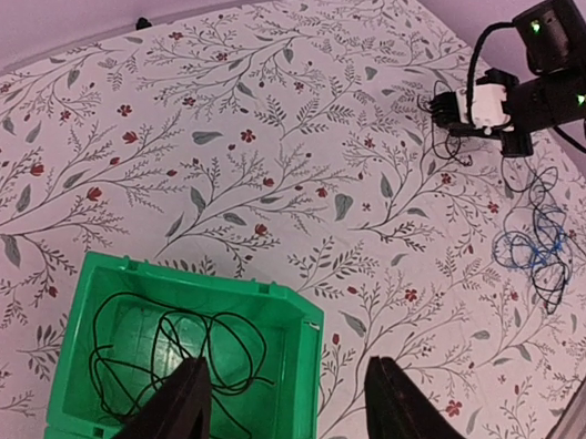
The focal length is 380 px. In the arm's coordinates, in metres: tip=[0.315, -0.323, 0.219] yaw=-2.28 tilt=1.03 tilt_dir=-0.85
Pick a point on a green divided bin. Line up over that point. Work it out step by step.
Green divided bin: at (280, 410)
Where the gripper would land: (227, 387)
Gap right in the picture ≈ 0.040 m
Gap up in the picture ≈ -0.017 m
Picture right, in the arm's axes = (cos(yaw), sin(yaw)) = (cos(-2.28), sin(-2.28)) = (-0.651, -0.759)
Picture up, in the arm's axes = (-sin(yaw), cos(yaw)) = (0.759, -0.651)
Move = gap right × picture right + gap up × picture up = 0.040 × (-0.651, -0.759) + (-0.017) × (0.759, -0.651) = (-0.039, -0.019) m
Target = tip + move = (0.315, -0.323) + (-0.039, -0.019) = (0.276, -0.342) m
Length of the move = √((-0.039)² + (-0.019)²) = 0.043 m
Lined up to begin with (within 0.02 m)? 0.043 ≥ 0.02, so no
